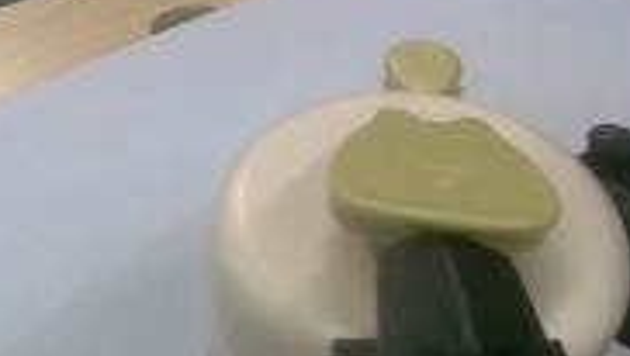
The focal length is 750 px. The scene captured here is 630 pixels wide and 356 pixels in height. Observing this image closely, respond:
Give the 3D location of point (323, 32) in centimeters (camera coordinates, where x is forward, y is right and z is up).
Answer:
(40.1, 0.5, 7.5)

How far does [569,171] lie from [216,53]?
26.5cm

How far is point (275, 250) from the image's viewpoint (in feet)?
0.360

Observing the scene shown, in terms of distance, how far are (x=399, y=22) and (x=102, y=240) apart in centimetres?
21.0

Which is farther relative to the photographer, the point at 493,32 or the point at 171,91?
the point at 493,32

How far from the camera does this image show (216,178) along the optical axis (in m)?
0.313

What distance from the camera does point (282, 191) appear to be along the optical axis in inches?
4.98

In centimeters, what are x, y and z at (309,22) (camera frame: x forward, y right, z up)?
(40.8, -0.2, 8.1)

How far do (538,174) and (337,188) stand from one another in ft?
0.105

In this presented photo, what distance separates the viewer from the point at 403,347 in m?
0.079

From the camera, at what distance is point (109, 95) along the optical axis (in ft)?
1.150

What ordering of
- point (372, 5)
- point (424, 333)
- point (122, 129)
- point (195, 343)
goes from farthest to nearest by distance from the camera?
point (372, 5) → point (122, 129) → point (195, 343) → point (424, 333)

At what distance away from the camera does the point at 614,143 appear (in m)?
0.186

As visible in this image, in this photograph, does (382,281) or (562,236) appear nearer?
(382,281)

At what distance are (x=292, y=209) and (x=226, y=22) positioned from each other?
0.974 ft

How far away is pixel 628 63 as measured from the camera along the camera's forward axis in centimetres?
39.7

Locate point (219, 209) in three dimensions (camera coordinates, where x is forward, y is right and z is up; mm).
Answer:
(137, -17, -6)

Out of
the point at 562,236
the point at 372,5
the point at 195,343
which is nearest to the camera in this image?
the point at 562,236

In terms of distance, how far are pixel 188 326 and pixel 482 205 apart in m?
0.174

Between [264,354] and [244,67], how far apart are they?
278mm

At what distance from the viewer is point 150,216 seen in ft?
0.967

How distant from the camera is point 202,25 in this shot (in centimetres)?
39.9
